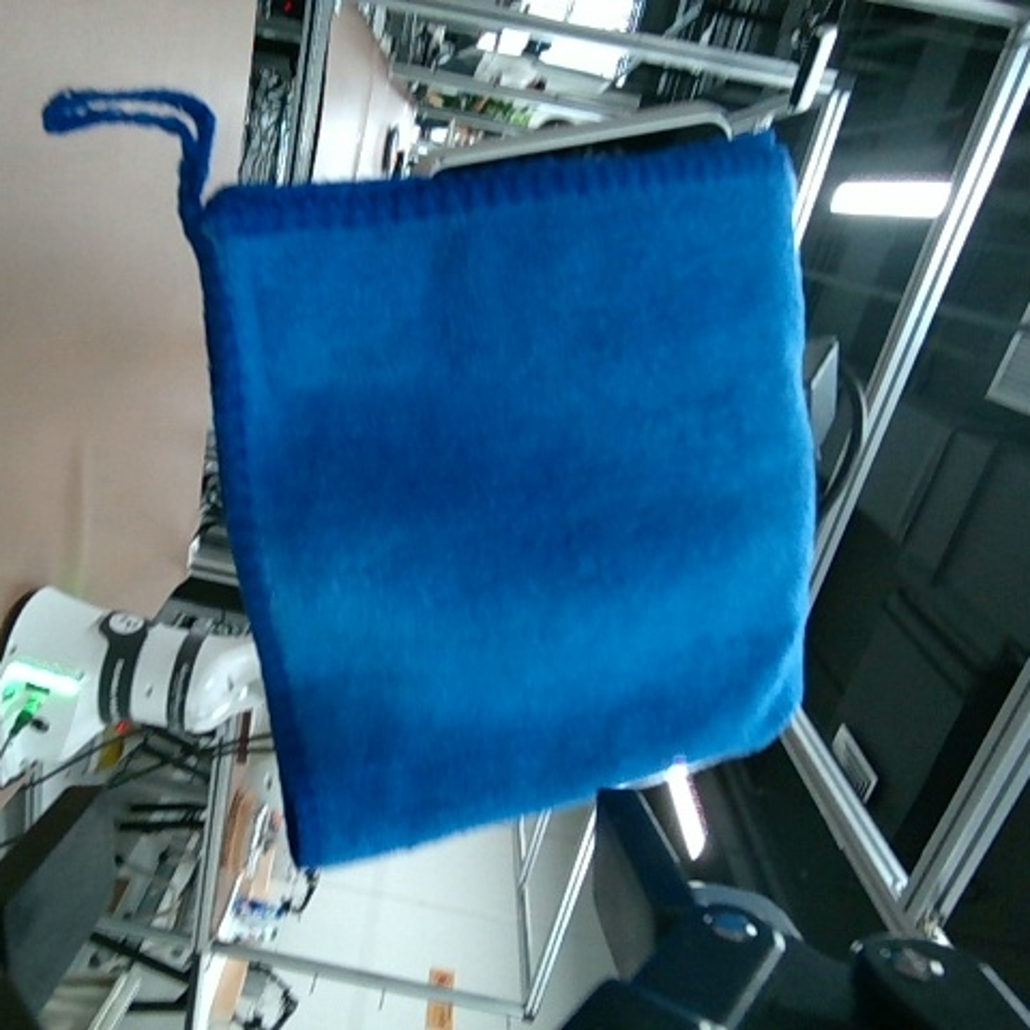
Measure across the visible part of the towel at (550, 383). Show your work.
Real span ≈ 12.3 cm
Opposite edges: (222, 473), (800, 316)
Span in pixels = √((800 - 222)² + (473 - 316)²) = 599 px
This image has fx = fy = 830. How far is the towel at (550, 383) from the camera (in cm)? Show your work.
Depth = focal length · real span / span in pixels = 830 · 12.3 / 599 = 17.0 cm
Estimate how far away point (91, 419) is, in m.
1.014
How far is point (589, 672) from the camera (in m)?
0.180
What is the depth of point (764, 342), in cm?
17.3
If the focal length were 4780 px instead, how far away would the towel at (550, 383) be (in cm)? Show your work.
Depth = focal length · real span / span in pixels = 4780 · 12.3 / 599 = 98.2 cm
